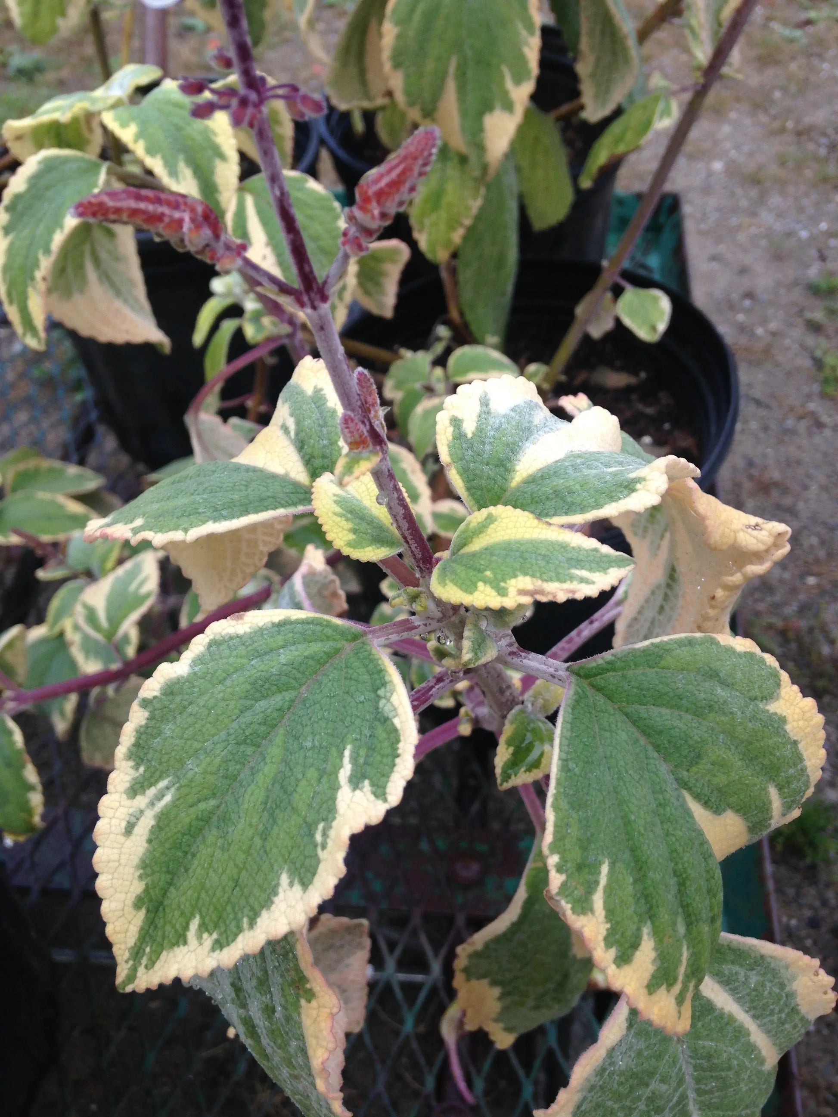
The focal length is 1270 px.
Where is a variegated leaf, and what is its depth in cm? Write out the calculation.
Location: (668, 803)
Endpoints: (615, 988), (715, 639)
Apparent size = sqrt((715 - 615)^2 + (988 - 639)^2) = 363 px
Physical size: about 8.7 cm
Distance = focal length * physical size / apparent size = 1270 * 8.7 / 363 = 30.4 cm
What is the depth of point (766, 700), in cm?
31.0
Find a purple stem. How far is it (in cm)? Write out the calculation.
Location: (580, 635)
Endpoints: (521, 688), (620, 600)
Apparent size = sqrt((620 - 521)^2 + (688 - 600)^2) = 132 px
Physical size: about 4.1 cm
Distance = focal length * physical size / apparent size = 1270 * 4.1 / 132 = 39.4 cm
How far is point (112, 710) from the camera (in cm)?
52.4
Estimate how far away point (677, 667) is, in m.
0.313
